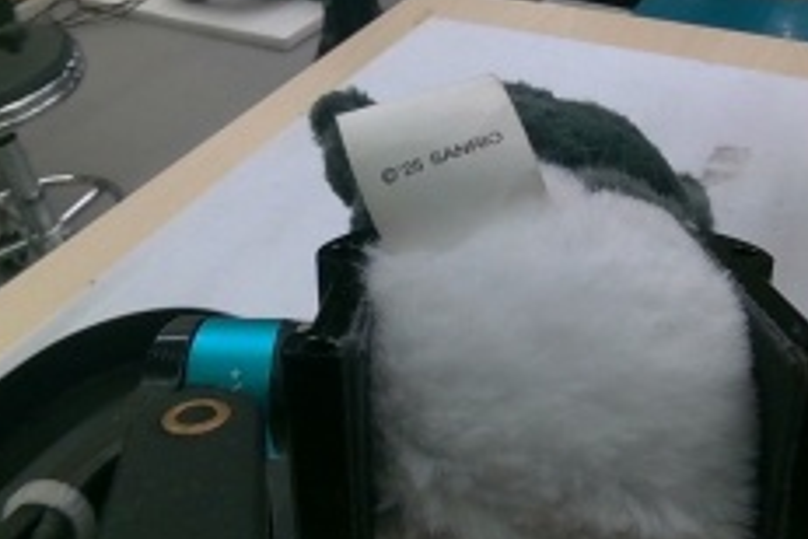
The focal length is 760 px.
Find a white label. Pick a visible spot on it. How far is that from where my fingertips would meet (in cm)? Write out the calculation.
Where the fingertips would meet: pixel (527, 301), depth ≈ 11.4 cm
White label: pixel (442, 159), depth ≈ 9.1 cm
Forward = object depth - fingertip depth = 9.1 - 11.4 = -2.3 cm
Right of the fingertips ≈ -1.2 cm
Down from the fingertips ≈ -1.9 cm
Distance = √(forward² + right² + down²) = √((-2.3)² + (-1.2)² + (-1.9)²) = 3.2 cm
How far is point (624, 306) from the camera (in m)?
0.081
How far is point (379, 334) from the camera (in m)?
0.084
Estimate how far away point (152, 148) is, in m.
1.759
